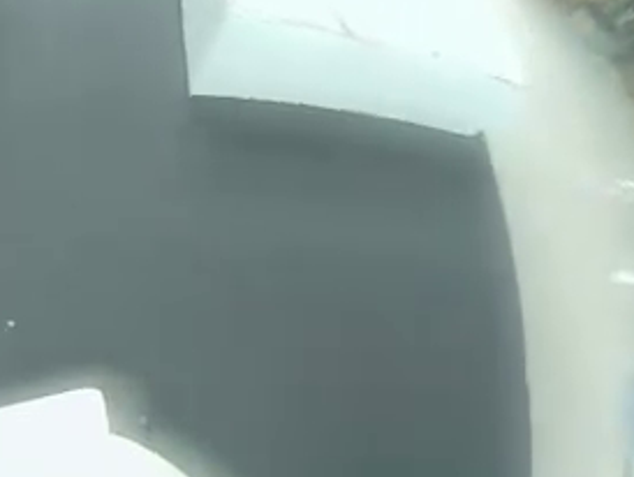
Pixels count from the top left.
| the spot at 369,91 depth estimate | 39.7 centimeters |
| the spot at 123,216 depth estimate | 31.4 centimeters |
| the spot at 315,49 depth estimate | 33.5 centimeters |
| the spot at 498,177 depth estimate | 49.3 centimeters |
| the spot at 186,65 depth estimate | 37.4 centimeters |
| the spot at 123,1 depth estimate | 37.4 centimeters |
